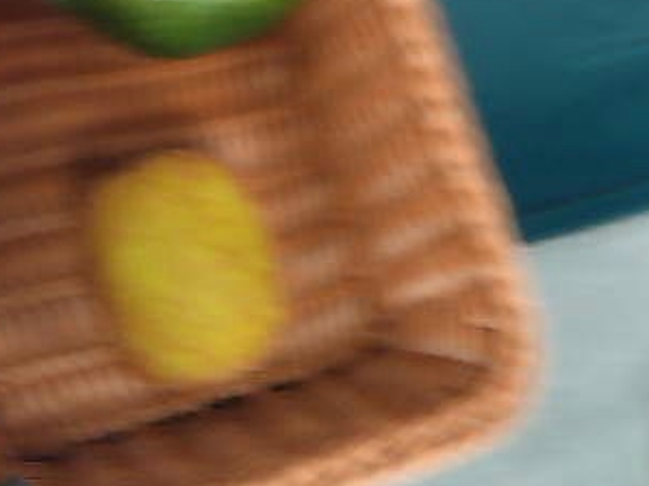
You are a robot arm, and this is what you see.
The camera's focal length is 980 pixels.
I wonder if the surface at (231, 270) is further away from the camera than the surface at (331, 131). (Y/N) N
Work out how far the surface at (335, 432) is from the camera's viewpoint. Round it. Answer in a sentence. In camera coordinates, the surface at (335, 432) has a depth of 29 cm.
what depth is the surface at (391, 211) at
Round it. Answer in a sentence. The photo places the surface at (391, 211) at a depth of 33 cm.
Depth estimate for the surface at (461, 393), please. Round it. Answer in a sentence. Seen from the camera, the surface at (461, 393) lies at a depth of 29 cm.
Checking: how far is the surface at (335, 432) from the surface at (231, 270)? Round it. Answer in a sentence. The direct distance between the surface at (335, 432) and the surface at (231, 270) works out to 6 cm.
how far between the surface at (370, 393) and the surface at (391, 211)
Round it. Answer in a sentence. The surface at (370, 393) and the surface at (391, 211) sit about 6 cm from each other.
